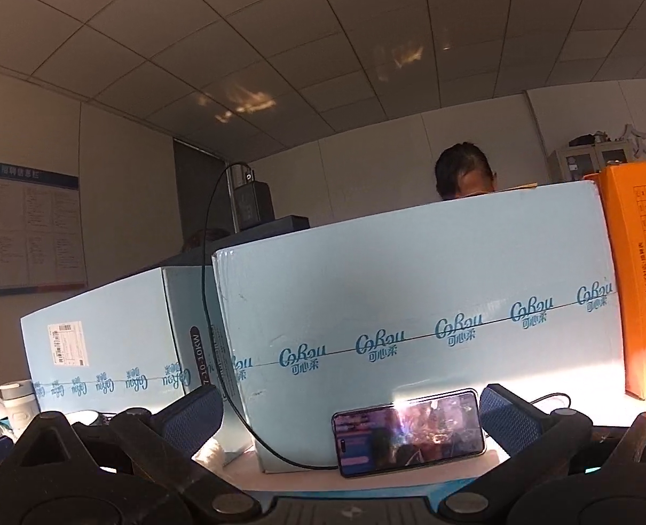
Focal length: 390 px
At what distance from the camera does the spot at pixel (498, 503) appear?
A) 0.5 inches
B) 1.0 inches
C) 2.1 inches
C
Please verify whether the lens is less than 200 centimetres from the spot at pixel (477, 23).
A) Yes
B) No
B
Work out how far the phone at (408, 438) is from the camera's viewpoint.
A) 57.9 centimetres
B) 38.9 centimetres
B
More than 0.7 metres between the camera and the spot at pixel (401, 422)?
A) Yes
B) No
B
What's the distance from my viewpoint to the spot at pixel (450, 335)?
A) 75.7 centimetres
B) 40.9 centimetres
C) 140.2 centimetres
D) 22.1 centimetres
B
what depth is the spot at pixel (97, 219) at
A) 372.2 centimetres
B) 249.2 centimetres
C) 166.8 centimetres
B
